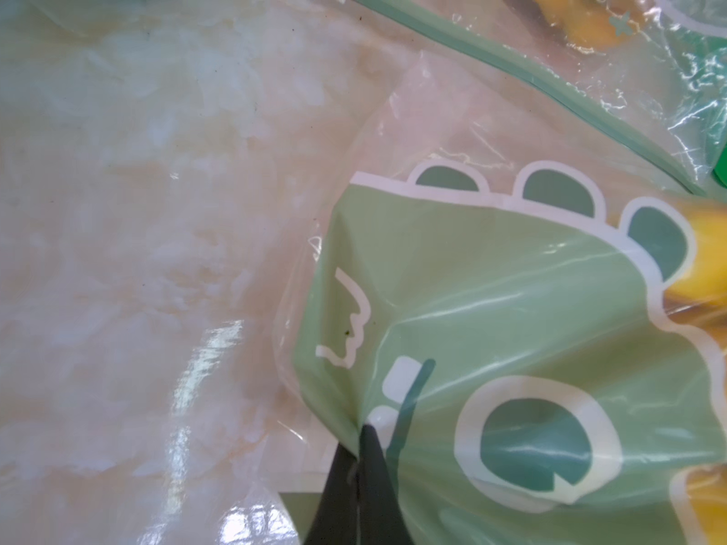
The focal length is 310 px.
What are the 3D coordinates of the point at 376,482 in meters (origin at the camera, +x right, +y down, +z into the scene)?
(0.003, 0.045, 0.071)

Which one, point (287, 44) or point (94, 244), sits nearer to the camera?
point (94, 244)

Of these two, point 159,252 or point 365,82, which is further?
point 365,82

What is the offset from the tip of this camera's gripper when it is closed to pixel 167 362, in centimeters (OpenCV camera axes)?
(-9.0, -1.0, 4.4)

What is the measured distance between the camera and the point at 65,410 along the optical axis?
0.128m

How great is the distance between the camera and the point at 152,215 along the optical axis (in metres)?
0.145

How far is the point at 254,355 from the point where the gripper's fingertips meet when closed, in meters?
0.078

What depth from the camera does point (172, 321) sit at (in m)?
0.143

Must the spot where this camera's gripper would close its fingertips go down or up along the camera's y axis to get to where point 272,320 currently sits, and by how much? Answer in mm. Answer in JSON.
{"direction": "up", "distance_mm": 26}

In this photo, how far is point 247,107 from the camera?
164 millimetres

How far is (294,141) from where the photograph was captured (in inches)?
6.67

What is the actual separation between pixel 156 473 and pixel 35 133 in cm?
15.3

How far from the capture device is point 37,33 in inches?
5.49

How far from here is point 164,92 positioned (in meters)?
0.153

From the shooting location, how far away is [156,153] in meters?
0.149

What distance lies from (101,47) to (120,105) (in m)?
0.029

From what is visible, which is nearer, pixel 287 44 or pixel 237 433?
pixel 237 433

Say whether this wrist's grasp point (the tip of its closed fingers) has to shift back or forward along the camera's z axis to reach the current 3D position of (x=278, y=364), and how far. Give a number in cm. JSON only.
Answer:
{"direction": "forward", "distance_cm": 5.8}

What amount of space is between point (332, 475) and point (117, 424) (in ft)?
0.386

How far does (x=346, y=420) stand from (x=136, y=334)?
10.5 cm

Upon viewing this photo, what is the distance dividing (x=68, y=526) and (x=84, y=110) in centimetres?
17.0

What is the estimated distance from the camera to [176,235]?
5.80 inches

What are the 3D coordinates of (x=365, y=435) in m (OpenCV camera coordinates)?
(0.000, 0.043, 0.087)

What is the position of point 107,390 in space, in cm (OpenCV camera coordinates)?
(-11.2, 4.8, 13.3)

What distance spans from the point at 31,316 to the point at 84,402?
0.041m
